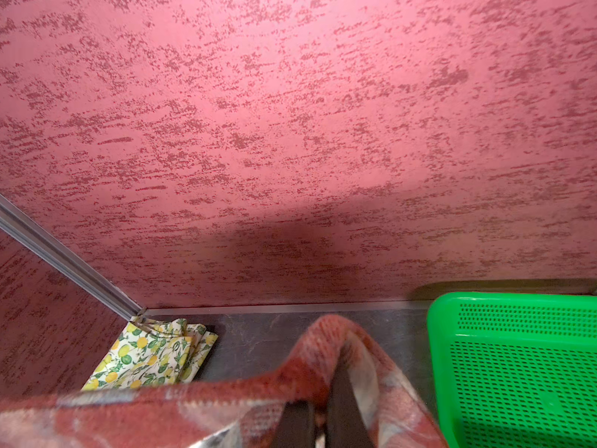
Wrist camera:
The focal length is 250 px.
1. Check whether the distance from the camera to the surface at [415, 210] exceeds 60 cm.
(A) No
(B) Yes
(A)
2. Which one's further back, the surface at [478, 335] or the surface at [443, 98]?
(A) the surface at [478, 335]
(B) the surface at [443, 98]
(A)
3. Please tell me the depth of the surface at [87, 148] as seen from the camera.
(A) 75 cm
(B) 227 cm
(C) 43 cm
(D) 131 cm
(C)
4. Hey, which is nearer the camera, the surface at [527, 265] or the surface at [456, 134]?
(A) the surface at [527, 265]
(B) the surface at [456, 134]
(B)
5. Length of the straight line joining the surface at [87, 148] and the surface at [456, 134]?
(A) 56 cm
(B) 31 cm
(A)
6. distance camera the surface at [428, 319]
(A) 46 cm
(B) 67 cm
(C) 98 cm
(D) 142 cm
(A)
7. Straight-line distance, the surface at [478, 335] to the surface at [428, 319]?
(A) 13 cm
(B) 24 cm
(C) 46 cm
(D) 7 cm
(A)
